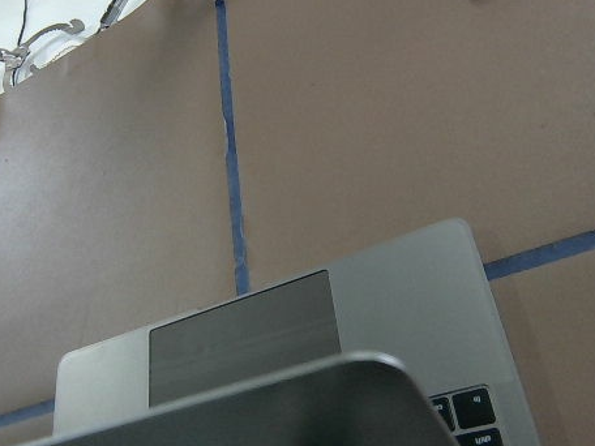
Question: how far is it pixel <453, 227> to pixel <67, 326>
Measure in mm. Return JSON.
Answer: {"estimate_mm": 306}

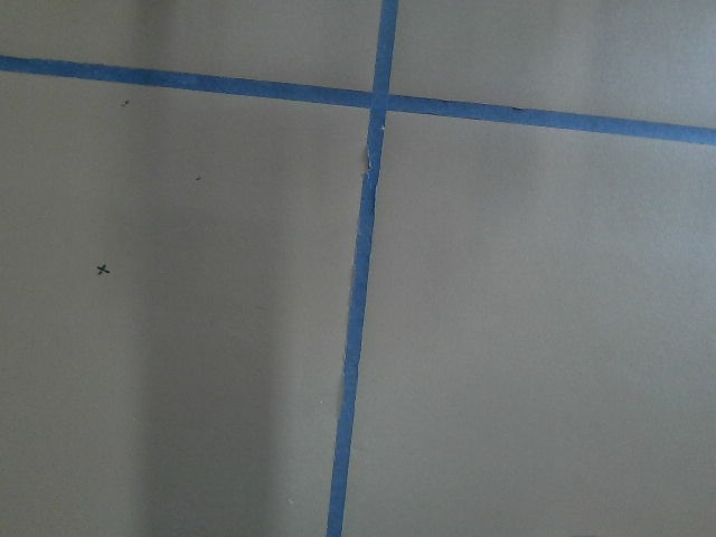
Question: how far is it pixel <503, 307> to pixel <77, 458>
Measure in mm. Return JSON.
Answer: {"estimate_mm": 299}

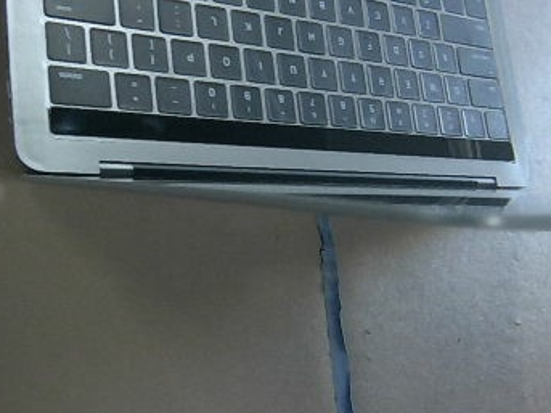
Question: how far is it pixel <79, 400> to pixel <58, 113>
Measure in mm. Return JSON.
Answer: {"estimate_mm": 112}

